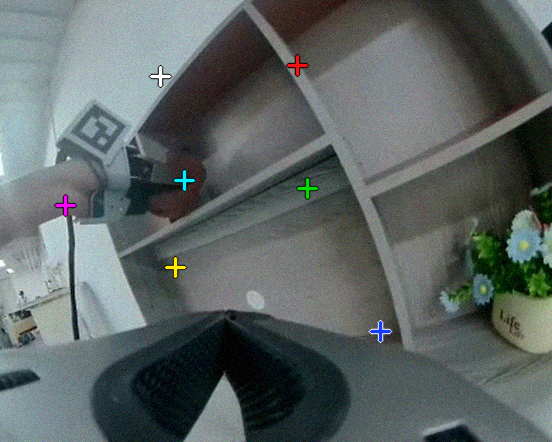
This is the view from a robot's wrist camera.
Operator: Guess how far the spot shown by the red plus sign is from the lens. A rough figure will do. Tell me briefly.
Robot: Roughly 206 millimeters from the viewpoint.
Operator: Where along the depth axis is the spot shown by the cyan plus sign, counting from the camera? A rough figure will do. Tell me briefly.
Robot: The camera is 315 millimeters from the spot shown by the cyan plus sign.
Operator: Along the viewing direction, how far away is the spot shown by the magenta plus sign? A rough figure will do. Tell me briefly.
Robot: Its depth is about 175 millimeters.
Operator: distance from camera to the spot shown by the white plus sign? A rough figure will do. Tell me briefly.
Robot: It's 456 millimeters away.
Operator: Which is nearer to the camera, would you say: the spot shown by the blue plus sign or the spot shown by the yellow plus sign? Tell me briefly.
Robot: The nearer one is the spot shown by the blue plus sign.
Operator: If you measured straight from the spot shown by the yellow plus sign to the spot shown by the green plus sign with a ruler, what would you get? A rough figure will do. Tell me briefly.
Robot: Around 469 millimeters.
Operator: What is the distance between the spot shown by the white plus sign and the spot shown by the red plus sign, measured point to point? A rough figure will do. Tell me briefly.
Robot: Estimated: 481 millimeters.
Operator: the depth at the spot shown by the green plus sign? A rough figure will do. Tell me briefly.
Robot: Approximately 367 millimeters.
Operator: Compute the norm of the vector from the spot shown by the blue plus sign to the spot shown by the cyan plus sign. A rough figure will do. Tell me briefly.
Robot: Just about 449 millimeters.
